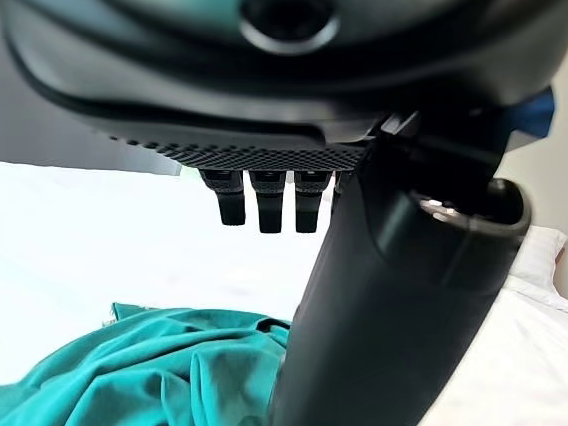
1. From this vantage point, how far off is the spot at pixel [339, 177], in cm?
Around 11.4 cm.
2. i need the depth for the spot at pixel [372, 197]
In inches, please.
Around 2.6 in.
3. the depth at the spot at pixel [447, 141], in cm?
Around 6.1 cm.
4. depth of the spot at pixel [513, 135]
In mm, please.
Around 61 mm.
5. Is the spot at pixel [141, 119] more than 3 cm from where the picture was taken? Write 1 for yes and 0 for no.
1
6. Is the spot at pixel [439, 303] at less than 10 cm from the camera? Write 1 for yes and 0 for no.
1
